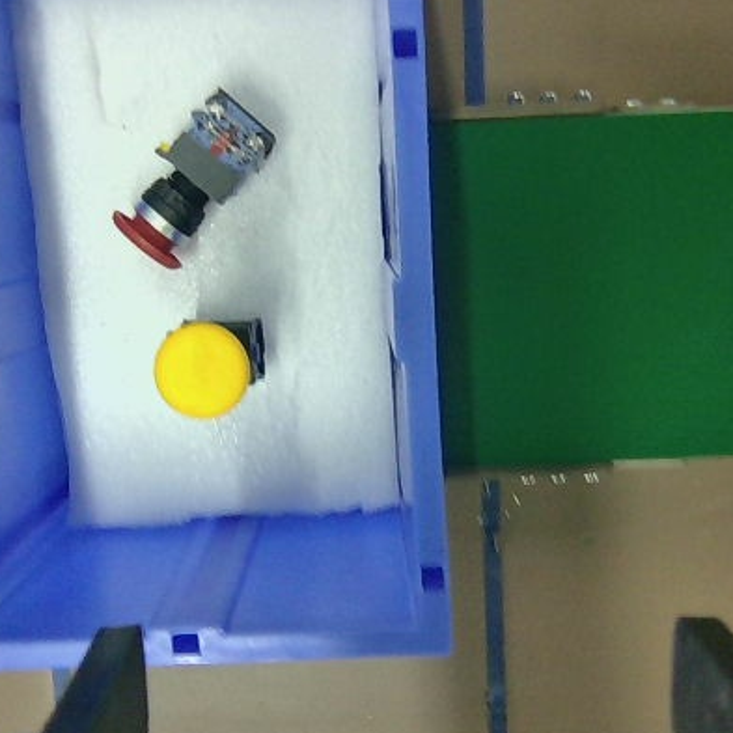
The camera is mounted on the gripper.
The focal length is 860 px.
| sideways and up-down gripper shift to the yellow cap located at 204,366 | 7 centimetres left; 2 centimetres up |
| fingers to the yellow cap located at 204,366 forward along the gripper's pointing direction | 19 centimetres |
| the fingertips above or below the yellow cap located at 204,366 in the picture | below |
